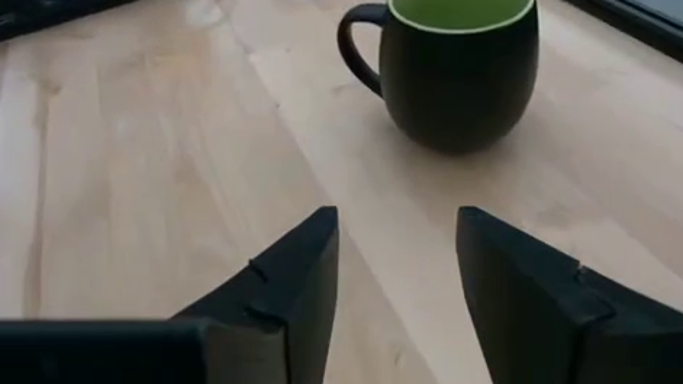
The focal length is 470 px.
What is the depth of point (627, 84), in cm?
35.9
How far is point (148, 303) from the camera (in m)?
0.274
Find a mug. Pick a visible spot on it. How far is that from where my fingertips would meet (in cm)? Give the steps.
Where the fingertips would meet: at (395, 224), depth ≈ 10.9 cm
Mug: at (460, 47), depth ≈ 25.5 cm
Forward = object depth - fingertip depth = 25.5 - 10.9 = 14.6 cm
Right of the fingertips ≈ 4.9 cm
Down from the fingertips ≈ -7.1 cm
Total distance = √(forward² + right² + down²) = √(14.6² + 4.9² + (-7.1)²) = 17.0 cm
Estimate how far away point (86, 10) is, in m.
0.559
